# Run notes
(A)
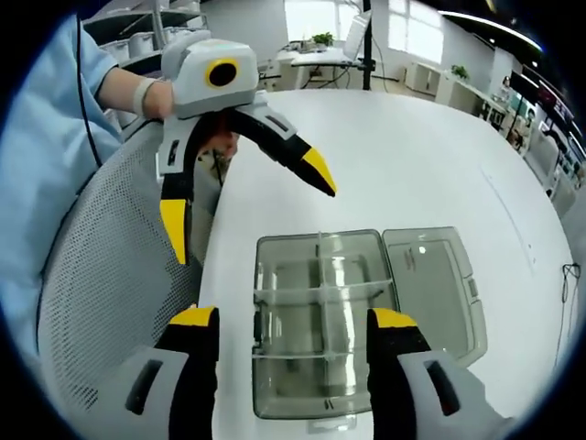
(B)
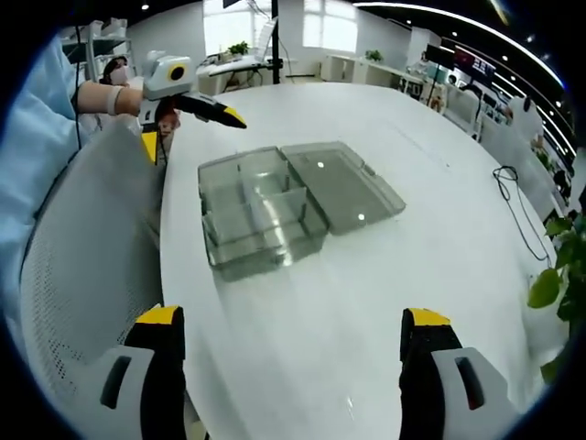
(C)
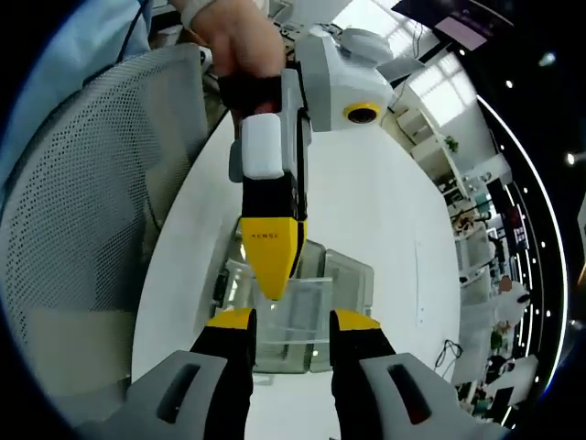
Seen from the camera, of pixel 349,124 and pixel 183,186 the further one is pixel 183,186.
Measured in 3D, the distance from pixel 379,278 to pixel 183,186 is 0.377 m.
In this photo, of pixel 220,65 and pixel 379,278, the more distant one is pixel 379,278.
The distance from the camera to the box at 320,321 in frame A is 0.170 m.
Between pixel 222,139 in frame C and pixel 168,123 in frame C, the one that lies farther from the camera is pixel 222,139 in frame C.
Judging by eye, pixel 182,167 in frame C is 0.240 m from the camera.
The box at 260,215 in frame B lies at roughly 0.208 m from the camera.
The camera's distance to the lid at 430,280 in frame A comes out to 0.154 m.
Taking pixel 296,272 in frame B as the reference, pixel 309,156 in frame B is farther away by 0.080 m.
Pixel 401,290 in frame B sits 0.185 m from the camera.
